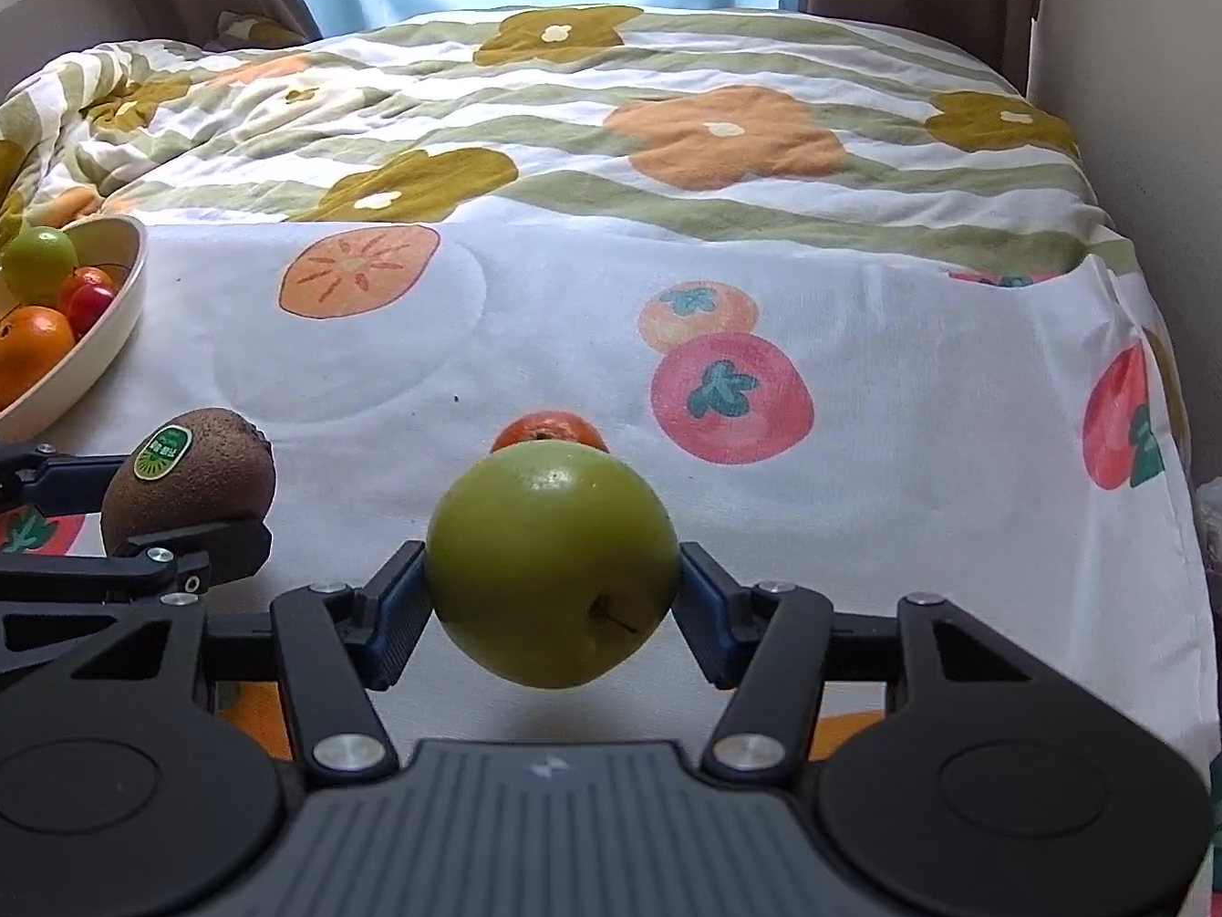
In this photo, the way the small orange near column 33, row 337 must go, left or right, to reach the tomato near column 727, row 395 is right.
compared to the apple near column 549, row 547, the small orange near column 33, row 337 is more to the left in this shot.
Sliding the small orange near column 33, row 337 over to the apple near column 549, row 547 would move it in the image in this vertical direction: down.
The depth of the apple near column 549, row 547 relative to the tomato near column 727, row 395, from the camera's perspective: closer.
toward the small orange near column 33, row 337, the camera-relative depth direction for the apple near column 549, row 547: farther
